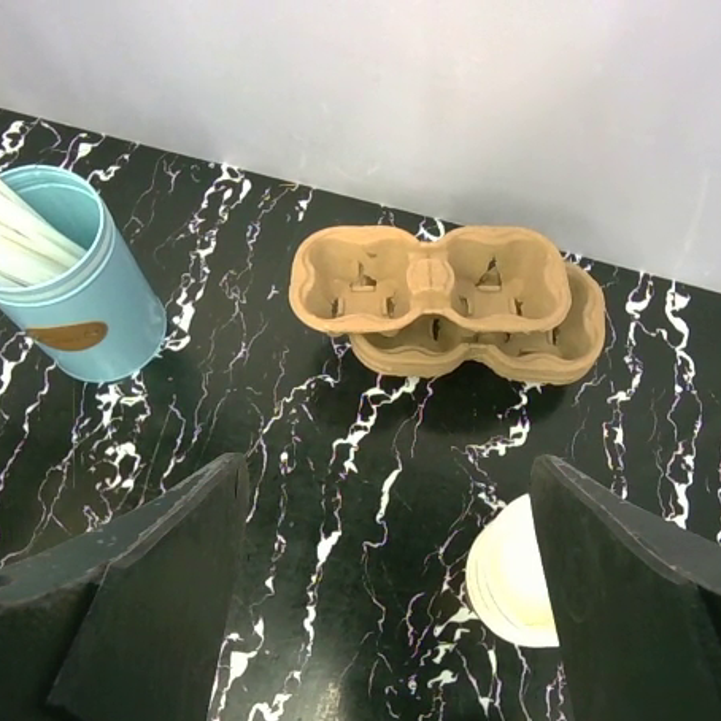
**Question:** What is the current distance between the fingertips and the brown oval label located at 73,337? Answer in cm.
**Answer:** 40.7 cm

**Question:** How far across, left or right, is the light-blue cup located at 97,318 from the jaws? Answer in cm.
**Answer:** 22.2 cm left

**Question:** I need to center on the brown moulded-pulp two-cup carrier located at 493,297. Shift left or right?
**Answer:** right

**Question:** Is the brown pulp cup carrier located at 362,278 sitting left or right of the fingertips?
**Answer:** left

